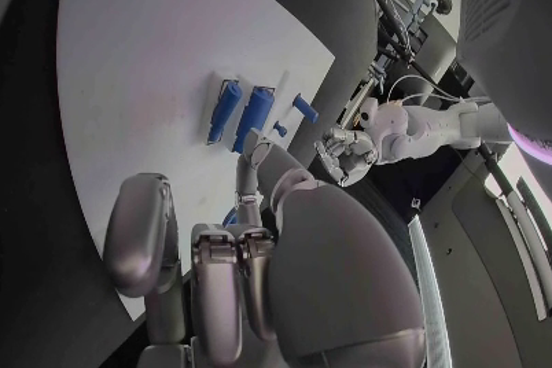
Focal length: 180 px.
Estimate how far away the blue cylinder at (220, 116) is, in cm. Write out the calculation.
Real size: about 5.2 cm
Edge pixels: (207, 143), (236, 84)
Size in pixels = sqrt((236 - 207)^2 + (143 - 84)^2) = 66 px
Depth = focal length * real size / size in pixels = 180 * 5.2 / 66 = 14.2 cm
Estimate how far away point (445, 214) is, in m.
1.922
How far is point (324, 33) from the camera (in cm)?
23.1
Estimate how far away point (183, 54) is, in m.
0.096
